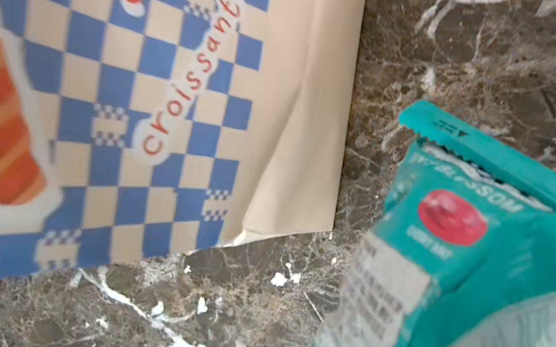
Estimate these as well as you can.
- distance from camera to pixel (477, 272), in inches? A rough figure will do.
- 3 inches.
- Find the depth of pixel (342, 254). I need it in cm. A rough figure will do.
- 29 centimetres.
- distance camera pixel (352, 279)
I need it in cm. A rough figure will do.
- 10 centimetres.
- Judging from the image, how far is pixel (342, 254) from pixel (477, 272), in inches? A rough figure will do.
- 8 inches.
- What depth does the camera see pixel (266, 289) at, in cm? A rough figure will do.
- 32 centimetres.
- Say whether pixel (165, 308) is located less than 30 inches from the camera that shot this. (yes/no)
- Yes.
